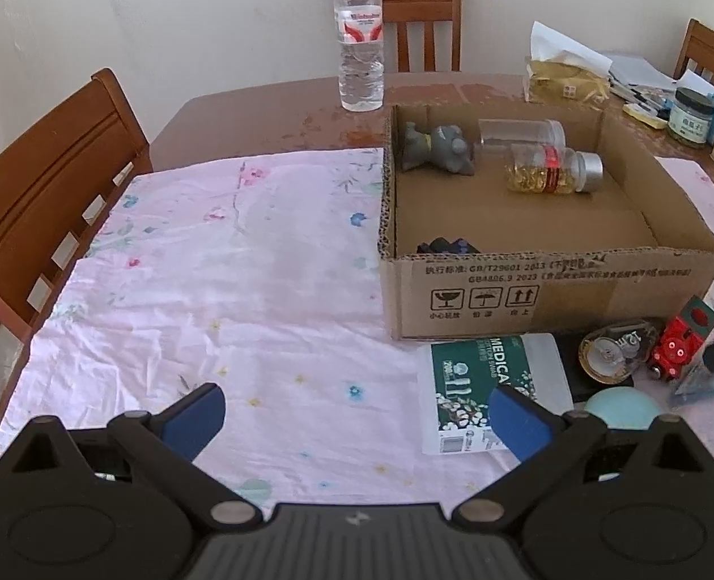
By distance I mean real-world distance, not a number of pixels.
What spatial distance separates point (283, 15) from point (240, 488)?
4.333ft

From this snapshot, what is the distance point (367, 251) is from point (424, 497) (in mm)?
205

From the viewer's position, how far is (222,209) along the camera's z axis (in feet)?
1.348

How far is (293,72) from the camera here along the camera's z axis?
124.6 centimetres

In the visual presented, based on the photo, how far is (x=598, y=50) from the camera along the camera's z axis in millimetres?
1134

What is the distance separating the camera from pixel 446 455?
0.229 metres

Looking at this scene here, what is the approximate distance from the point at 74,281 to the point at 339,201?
282mm

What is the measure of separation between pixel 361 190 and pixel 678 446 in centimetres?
37.7

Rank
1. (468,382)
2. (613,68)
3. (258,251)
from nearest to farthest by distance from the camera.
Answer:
(468,382) < (258,251) < (613,68)

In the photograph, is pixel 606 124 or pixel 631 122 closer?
pixel 606 124

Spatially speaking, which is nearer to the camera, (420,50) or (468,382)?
(468,382)

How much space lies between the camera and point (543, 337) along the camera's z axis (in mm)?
230

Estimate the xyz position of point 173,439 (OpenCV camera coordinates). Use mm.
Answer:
(-49, 40, 99)

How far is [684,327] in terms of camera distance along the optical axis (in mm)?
215

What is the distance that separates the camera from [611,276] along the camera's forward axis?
9.08 inches

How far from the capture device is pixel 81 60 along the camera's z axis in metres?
1.116

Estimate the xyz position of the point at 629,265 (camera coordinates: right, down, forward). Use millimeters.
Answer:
(169, -15, 223)

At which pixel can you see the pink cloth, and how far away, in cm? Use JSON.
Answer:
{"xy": [203, 271], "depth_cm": 34.8}
